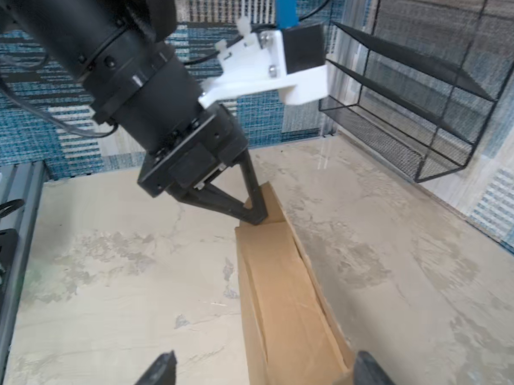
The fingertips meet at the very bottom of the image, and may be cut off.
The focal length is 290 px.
Fingertips to the box located at <284, 291>, what's the distance? [cm]
10.5
